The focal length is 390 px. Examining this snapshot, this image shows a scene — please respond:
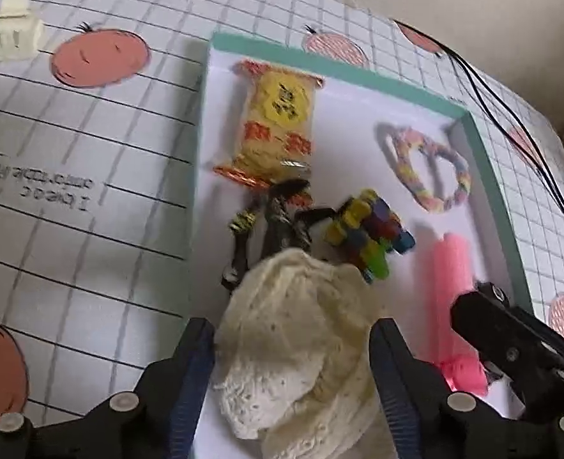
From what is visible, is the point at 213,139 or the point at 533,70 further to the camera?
the point at 533,70

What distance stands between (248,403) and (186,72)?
0.215 meters

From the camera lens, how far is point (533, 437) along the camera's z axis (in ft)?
0.209

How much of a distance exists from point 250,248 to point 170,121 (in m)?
0.103

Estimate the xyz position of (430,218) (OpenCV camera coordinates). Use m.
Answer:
(0.108, -0.008, 0.271)

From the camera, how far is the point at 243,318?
13.4 centimetres

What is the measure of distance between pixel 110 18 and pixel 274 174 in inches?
7.37

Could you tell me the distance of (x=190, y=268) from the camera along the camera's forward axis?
0.602 feet

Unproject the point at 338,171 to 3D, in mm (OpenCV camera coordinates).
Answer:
(37, -39, 256)

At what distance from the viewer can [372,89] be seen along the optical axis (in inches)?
11.45

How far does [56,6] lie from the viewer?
236 millimetres

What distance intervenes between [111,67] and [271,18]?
15.6 centimetres

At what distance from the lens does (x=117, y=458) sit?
0.199 feet

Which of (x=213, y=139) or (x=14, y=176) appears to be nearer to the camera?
(x=14, y=176)

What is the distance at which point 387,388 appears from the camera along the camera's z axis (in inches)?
3.64

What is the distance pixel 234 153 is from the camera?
0.231 metres

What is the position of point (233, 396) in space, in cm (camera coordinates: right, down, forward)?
(-1.7, 5.9, 13.0)

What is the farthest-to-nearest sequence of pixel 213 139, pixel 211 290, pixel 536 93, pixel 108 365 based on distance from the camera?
1. pixel 536 93
2. pixel 213 139
3. pixel 211 290
4. pixel 108 365

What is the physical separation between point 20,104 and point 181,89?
0.108 m

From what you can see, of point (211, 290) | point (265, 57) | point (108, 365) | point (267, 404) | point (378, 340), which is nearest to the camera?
point (378, 340)

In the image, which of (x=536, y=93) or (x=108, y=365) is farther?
(x=536, y=93)

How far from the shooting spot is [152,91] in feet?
0.767

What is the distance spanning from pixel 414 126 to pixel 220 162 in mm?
177
